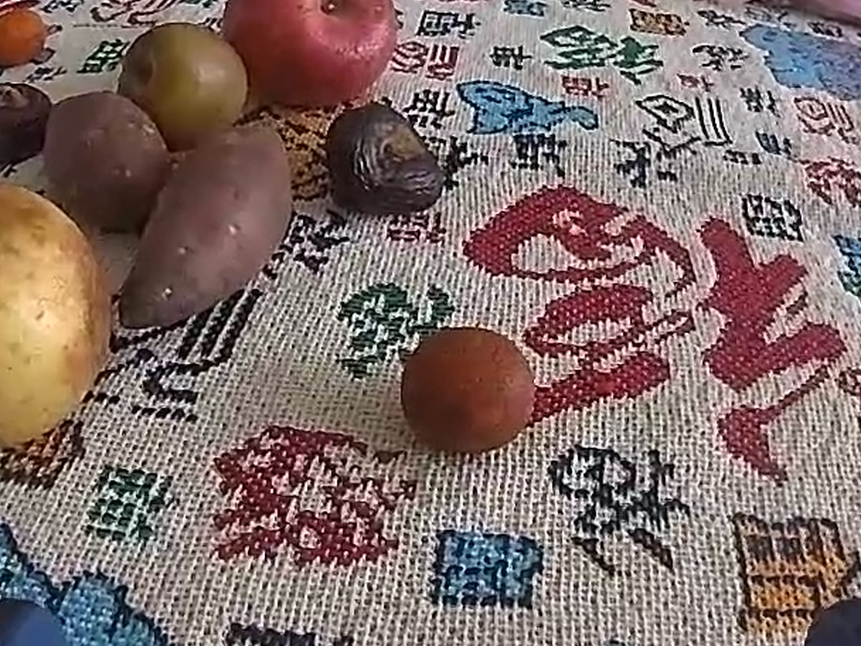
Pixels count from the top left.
Prompt: In the horizontal range covered by the red apple and the brown round fruit seen at column 465, row 390, is the brown round fruit seen at column 465, row 390 at the left or right end?
Response: Right.

Prompt: In the camera image, which one lacks the other on its right side: the brown round fruit seen at column 465, row 390 or the red apple?
Response: The brown round fruit.

Prompt: Suppose a sound pulse were emitted from the camera. Which would it hit sooner, the red apple or the brown round fruit seen at column 465, row 390?
Response: The brown round fruit.

Prompt: Would the camera flash's light be weaker by the time it reached the red apple than at the brown round fruit seen at column 465, row 390?
Response: Yes.

Prompt: Measuring in pixels up from the bottom edge of the photo, is the red apple at a greater height than the brown round fruit seen at column 465, row 390?
Response: Yes.

